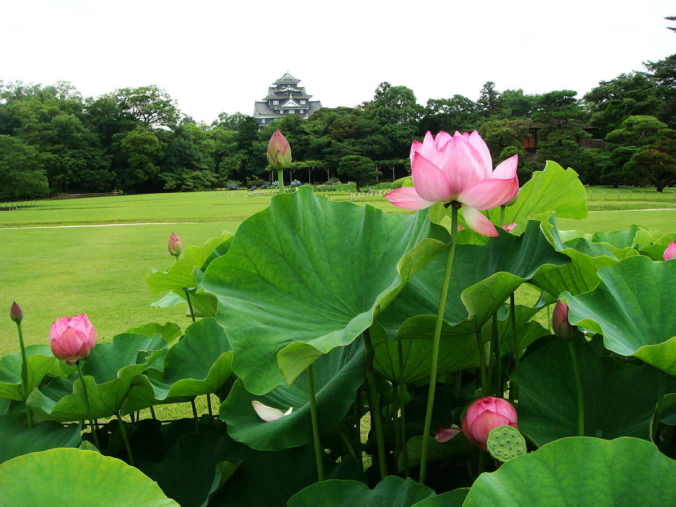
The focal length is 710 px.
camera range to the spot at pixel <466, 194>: 44.9 inches.
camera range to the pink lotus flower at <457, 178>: 44.5 inches.
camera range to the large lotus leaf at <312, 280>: 53.8 inches.
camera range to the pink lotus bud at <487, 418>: 40.7 inches.
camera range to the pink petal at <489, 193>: 44.3 inches.
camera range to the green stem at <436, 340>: 42.4 inches.
